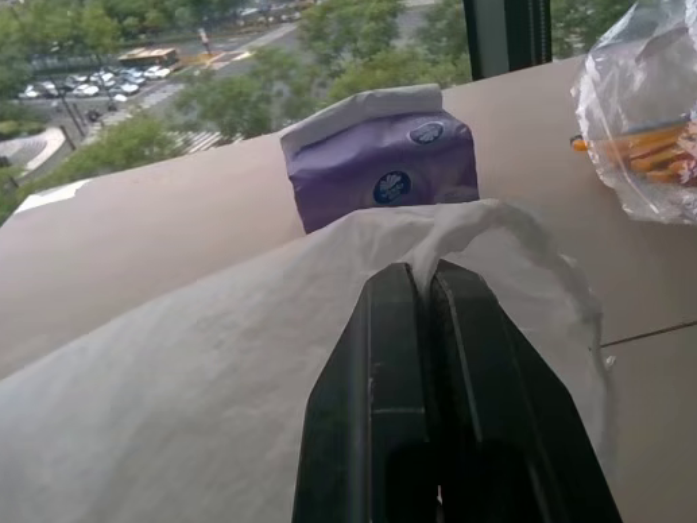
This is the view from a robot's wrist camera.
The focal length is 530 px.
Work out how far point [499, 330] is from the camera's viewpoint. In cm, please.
The camera is 7.2 centimetres from point [499, 330].
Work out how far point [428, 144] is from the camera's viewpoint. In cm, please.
The camera is 33.4 centimetres from point [428, 144].
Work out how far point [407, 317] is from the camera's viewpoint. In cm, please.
The camera is 7.5 centimetres from point [407, 317].
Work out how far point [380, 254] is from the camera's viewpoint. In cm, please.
The camera is 11.9 centimetres from point [380, 254].
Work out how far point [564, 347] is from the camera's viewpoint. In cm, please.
The camera is 11.9 centimetres from point [564, 347].
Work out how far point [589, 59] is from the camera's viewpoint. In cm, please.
The camera is 42.8 centimetres from point [589, 59].
